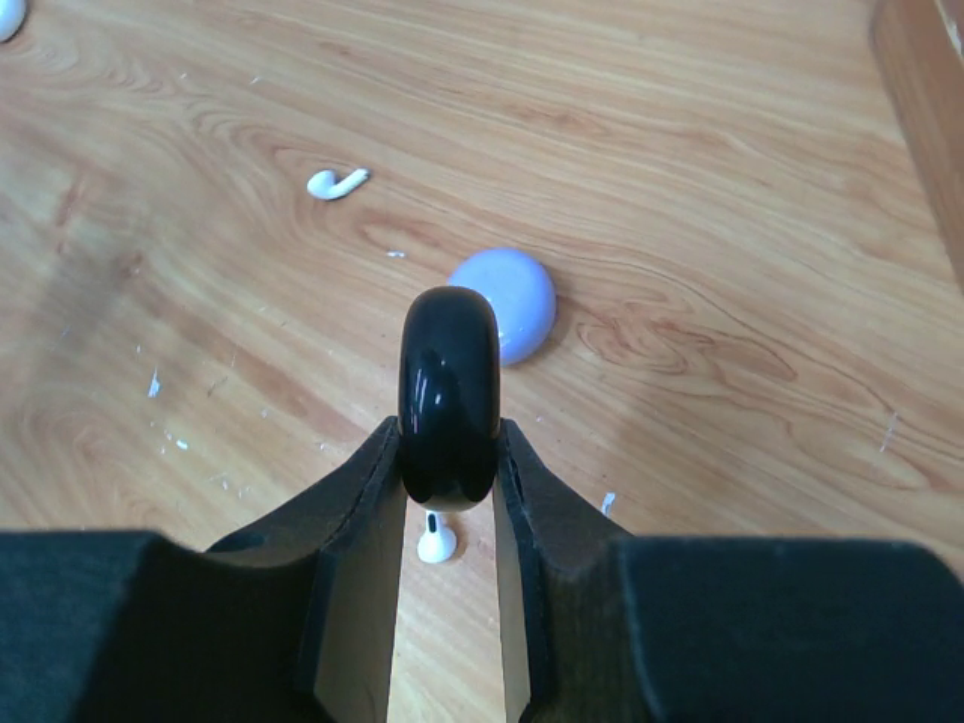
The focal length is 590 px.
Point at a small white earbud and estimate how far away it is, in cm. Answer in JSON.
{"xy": [437, 546], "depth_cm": 23.2}
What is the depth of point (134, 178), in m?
0.373
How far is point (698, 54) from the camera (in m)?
0.252
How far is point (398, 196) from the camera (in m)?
0.293
